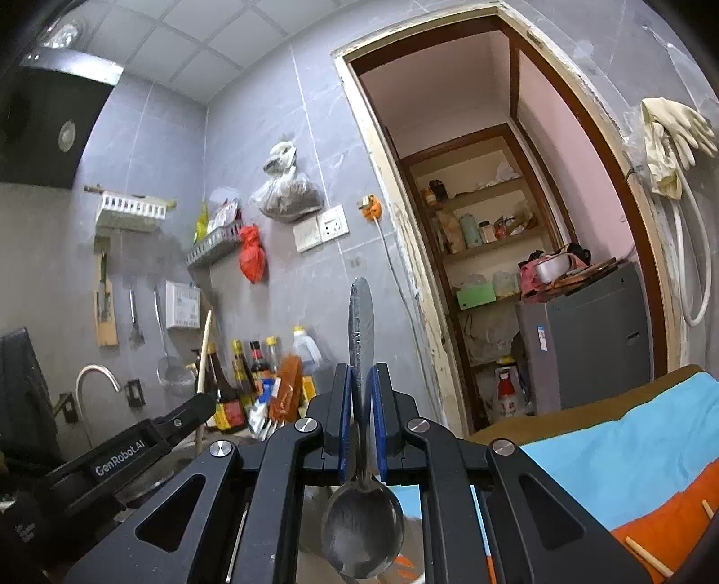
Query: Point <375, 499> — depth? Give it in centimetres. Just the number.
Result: 9.2
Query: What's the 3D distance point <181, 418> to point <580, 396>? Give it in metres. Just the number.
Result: 1.170
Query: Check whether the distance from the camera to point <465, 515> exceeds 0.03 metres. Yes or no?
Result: yes
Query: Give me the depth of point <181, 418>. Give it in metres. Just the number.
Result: 0.134
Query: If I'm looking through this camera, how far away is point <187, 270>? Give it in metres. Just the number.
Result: 0.909
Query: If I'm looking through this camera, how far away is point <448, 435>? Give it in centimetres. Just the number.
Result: 7.2
